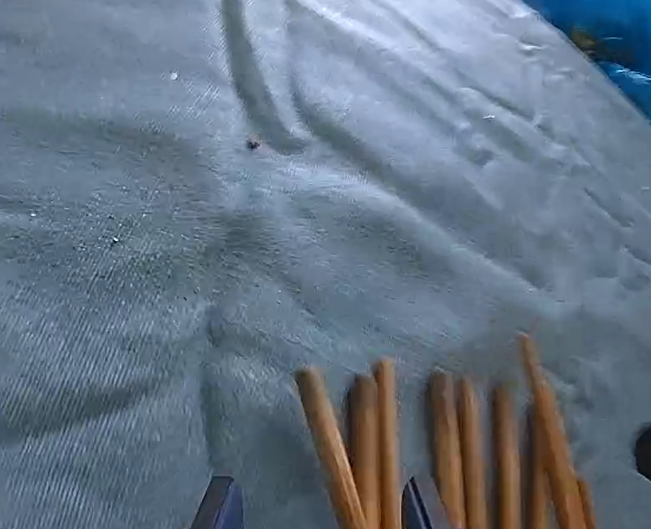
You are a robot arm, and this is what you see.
In three-dimensional space, how far apart are the spot at column 552, row 174 and the blue tablecloth located at column 35, row 268?
26.9 centimetres

The spot at column 632, row 419 to the spot at column 389, row 422, how far?
16.3 centimetres

If I'm looking through this camera, how far away is the blue tablecloth located at column 35, row 268?
12.8 centimetres

Determine whether the spot at column 29, row 240 is located at a distance greater than 6 centimetres from the camera.
yes

Checking: how far is the spot at column 389, row 422 from my camera right now?
15.5 centimetres

Compare the spot at column 152, row 280 with the spot at column 552, row 174: which one is closer to the camera?
the spot at column 152, row 280

Tell me if the spot at column 632, row 419 is nearer to the camera than 10 centimetres.
no

depth from camera for the spot at column 317, row 389
14.4 centimetres

